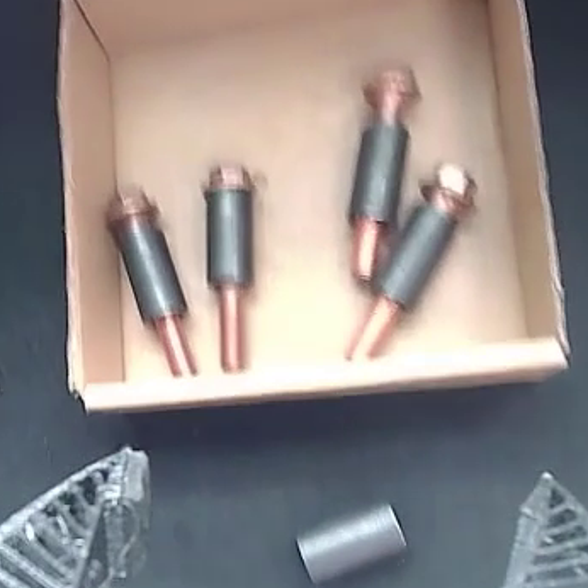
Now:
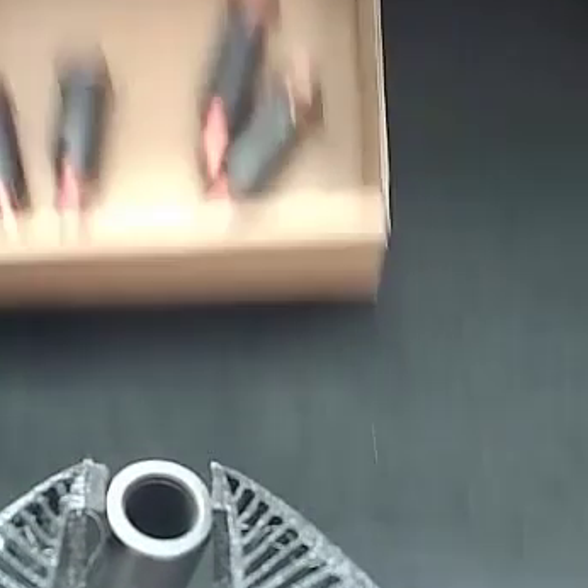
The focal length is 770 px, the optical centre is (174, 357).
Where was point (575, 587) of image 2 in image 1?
out of view
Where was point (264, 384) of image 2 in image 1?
[436, 485]
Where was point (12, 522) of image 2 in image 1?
on the gripper
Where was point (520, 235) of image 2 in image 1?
out of view
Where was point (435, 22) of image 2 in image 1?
[580, 89]
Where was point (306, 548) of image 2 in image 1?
on the gripper
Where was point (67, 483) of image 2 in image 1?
on the gripper
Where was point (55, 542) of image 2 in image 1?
on the gripper
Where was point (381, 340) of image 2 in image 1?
[549, 437]
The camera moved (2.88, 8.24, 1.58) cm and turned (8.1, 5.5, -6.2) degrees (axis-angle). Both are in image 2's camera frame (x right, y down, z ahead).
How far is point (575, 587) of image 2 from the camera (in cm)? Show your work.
Same point in image 1: out of view, so can't triangulate
Depth by eye ≈ 22.0 cm
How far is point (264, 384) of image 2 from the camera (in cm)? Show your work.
Same point in image 1: (436, 485)
Lens distortion: small
Corrected for the turn = (436, 485) rotated by (-8.1, -5.5, 6.2) degrees = (343, 619)
Shift in y = 619 - 384 = 235 px
Pixels from centre = 619 - 357 = 262 px
Depth = (focal length · move down - pixels from centre · move ahead) / shift = (770 · 8.24 - 262 · 1.58) / 235 = (6344.8 - 413.96) / 235 = 5930.84 / 235 = 25.2 cm
